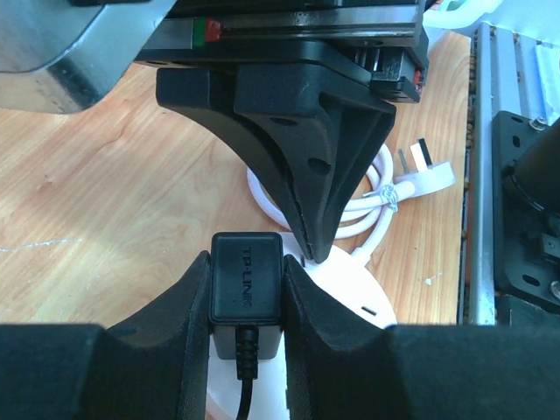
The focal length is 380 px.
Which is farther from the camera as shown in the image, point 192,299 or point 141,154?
point 141,154

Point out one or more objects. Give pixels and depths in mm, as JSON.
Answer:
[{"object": "plug", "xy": [247, 276], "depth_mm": 128}]

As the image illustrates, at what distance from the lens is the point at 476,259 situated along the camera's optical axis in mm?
261

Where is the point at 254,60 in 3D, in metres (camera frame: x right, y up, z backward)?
(-0.006, 0.036, -0.092)

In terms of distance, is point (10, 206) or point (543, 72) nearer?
point (10, 206)

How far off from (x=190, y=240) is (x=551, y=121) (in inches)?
14.51

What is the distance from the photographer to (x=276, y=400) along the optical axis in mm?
160

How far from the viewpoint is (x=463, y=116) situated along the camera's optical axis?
1.188 ft

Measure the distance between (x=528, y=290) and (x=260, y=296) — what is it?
0.657ft

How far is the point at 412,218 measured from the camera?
270 mm

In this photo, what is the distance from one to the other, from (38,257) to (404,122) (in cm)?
29.7

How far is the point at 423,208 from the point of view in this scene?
27.7 centimetres

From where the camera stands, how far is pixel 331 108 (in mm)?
115

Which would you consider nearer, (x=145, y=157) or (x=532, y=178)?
(x=145, y=157)

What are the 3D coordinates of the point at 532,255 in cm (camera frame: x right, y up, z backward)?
(16.8, -3.0, -26.2)

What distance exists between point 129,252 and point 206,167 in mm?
81

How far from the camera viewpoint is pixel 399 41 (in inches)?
3.49

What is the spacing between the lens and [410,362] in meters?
0.037
